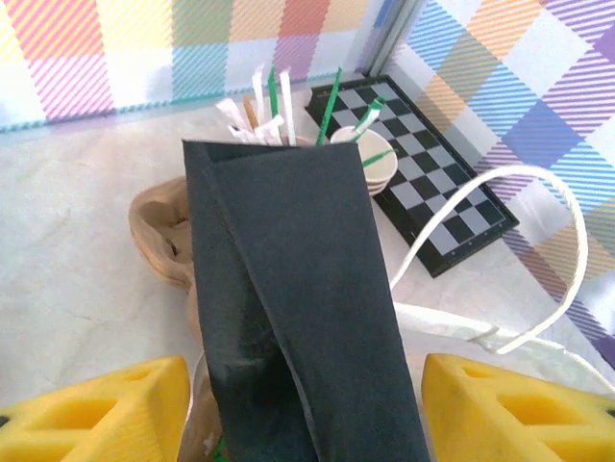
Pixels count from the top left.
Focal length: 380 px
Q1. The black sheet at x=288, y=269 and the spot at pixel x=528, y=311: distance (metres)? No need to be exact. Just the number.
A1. 0.57

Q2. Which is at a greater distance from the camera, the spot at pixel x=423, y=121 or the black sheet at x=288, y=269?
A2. spot at pixel x=423, y=121

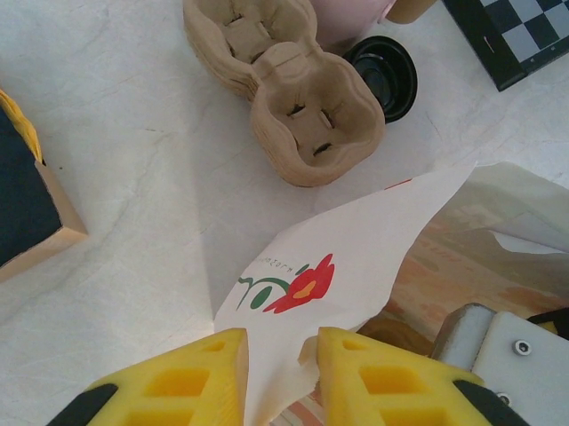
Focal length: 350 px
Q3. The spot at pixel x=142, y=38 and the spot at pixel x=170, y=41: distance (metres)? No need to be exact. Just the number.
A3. 0.03

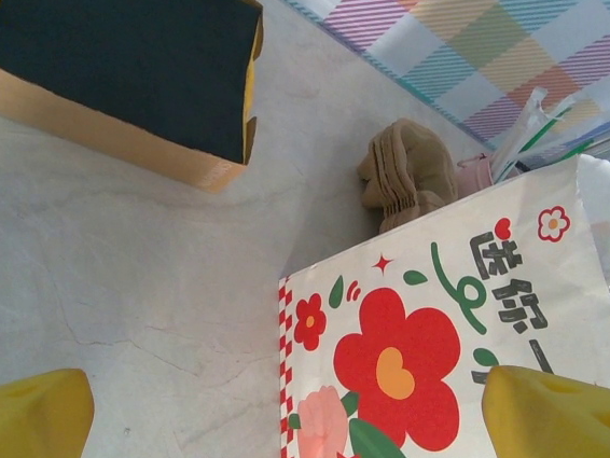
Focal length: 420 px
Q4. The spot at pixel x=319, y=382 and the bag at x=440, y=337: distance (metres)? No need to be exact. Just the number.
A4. 0.11

